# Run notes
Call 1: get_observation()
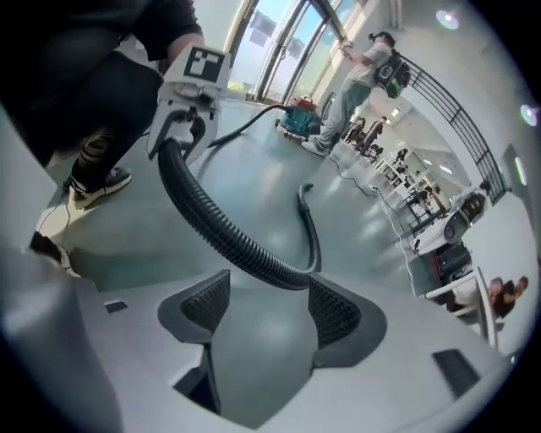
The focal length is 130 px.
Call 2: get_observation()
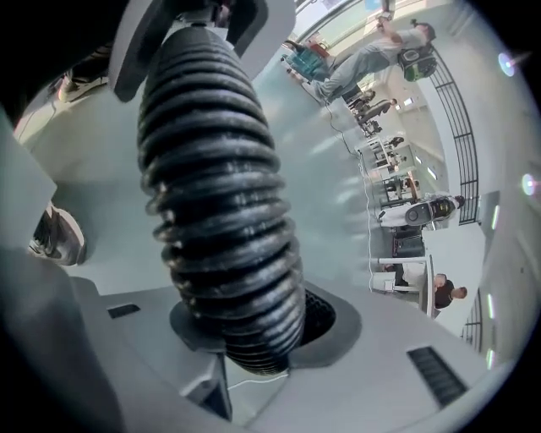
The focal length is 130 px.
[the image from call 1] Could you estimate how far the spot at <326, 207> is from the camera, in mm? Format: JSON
{"estimate_mm": 754}
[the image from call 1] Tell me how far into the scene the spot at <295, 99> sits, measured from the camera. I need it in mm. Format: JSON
{"estimate_mm": 1059}
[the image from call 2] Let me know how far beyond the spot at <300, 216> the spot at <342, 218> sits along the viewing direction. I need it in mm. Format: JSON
{"estimate_mm": 255}
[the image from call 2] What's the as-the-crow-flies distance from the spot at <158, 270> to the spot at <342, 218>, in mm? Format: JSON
{"estimate_mm": 978}
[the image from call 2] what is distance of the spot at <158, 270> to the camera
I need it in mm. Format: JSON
{"estimate_mm": 248}
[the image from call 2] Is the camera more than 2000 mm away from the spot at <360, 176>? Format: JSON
{"estimate": false}
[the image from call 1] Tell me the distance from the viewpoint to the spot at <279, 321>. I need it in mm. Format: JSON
{"estimate_mm": 328}
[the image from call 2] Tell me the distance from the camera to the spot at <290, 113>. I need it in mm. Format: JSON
{"estimate_mm": 690}
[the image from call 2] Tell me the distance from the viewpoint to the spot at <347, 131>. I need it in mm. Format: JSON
{"estimate_mm": 1561}
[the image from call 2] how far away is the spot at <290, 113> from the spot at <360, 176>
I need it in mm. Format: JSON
{"estimate_mm": 1214}
